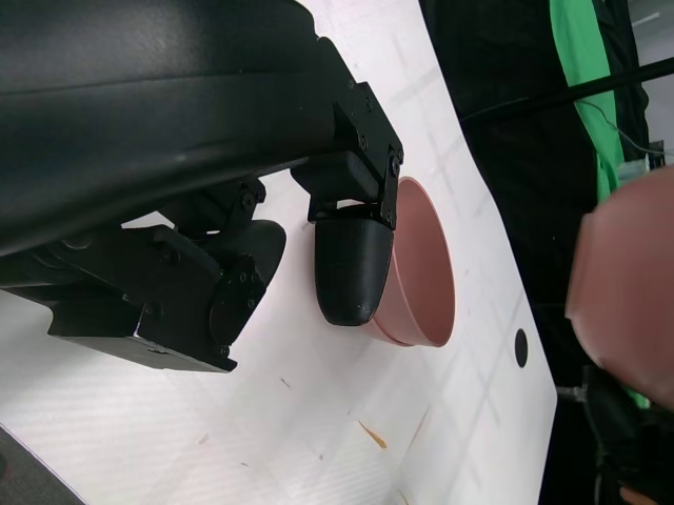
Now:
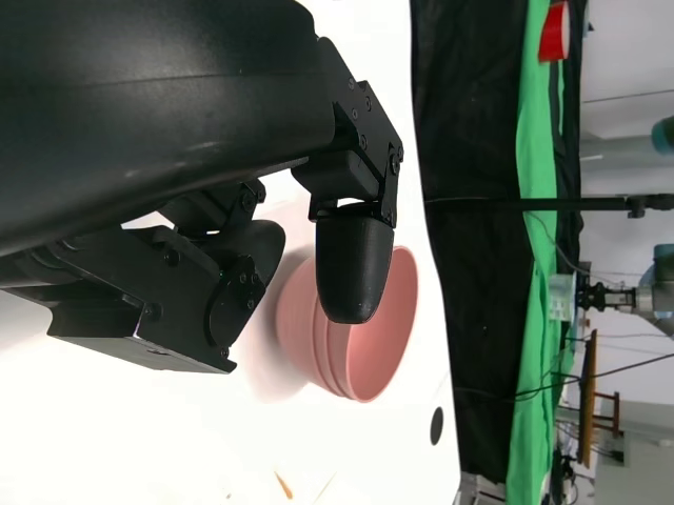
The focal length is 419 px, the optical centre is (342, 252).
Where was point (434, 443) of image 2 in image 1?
[522, 366]
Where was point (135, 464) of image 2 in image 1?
[217, 446]
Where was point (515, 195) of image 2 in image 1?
[561, 85]
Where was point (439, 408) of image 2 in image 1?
[520, 330]
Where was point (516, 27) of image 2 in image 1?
out of view
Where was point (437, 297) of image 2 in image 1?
[495, 215]
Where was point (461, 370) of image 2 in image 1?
[536, 287]
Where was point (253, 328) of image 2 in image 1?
[303, 290]
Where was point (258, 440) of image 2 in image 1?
[336, 398]
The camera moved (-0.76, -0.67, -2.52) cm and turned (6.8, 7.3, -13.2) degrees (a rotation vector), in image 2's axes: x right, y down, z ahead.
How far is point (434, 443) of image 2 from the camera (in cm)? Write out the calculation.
Same point in image 1: (522, 366)
Lens distortion: small
With the camera's turn undone = (522, 366) rotated by (-6.8, -7.3, 13.2) degrees = (433, 448)
Parallax in y = 448 − 443 = 5 px, too small to triangulate
Depth by eye ≈ 65.0 cm
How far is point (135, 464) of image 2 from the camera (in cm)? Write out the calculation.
Same point in image 1: (217, 446)
Lens distortion: small
With the camera's turn undone = (217, 446) rotated by (-6.8, -7.3, 13.2) degrees = (93, 478)
Parallax in x = 93 − 135 = -42 px
Pixels from centre = 93 − 342 = -249 px
Depth = (focal length × move right − pixels from centre × move ahead) / parallax = (419 × (-0.76) − (-249) × (-2.52)) / (-42) = (-318.44 − 627.48) / (-42) = -945.92 / (-42) = 22.5 cm
